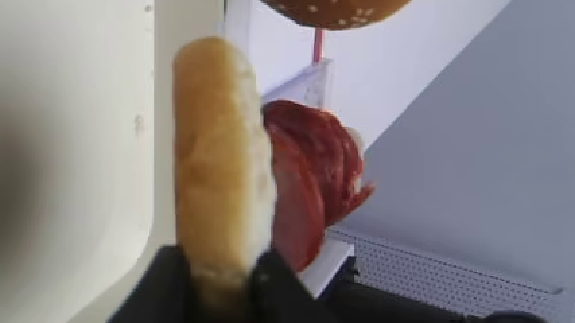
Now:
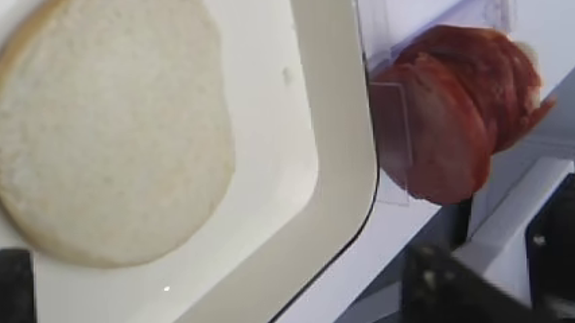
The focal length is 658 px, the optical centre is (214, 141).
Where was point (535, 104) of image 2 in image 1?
[356, 189]
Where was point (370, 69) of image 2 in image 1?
hidden
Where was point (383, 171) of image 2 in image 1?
hidden
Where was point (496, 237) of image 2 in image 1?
hidden
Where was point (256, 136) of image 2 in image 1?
[97, 186]
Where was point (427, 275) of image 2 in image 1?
on the gripper
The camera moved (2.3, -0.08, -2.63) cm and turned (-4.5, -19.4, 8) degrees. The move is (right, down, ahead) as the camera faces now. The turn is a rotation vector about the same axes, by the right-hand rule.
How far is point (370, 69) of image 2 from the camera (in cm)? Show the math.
In image 1: hidden, so can't triangulate
Depth by eye ≈ 26.4 cm
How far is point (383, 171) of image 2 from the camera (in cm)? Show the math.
In image 1: hidden, so can't triangulate
Depth by eye ≈ 30.0 cm
